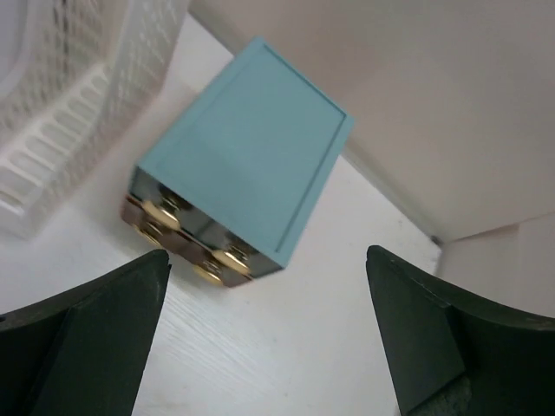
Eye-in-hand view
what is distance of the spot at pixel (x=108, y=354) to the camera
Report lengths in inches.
Maybe 3.8 inches.
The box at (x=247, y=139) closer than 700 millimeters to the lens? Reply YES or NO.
YES
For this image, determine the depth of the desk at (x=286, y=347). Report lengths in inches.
It's 17.8 inches away.
